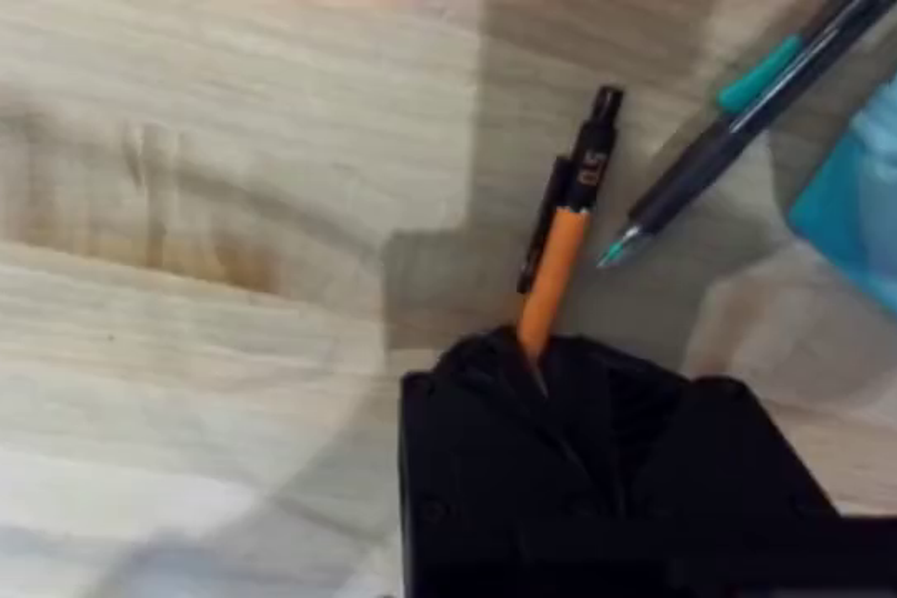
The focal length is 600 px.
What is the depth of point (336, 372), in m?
0.21
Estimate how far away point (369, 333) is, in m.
0.20
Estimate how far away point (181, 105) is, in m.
0.16
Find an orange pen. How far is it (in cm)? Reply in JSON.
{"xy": [580, 171], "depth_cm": 16.9}
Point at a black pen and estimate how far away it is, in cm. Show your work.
Location: (759, 97)
Edges: (719, 105), (753, 139)
Size in pixels = sqrt((753 - 719)^2 + (139 - 105)^2) = 48 px
Physical size ≈ 1.3 cm
Depth = focal length * physical size / size in pixels = 600 * 1.3 / 48 = 16.2 cm
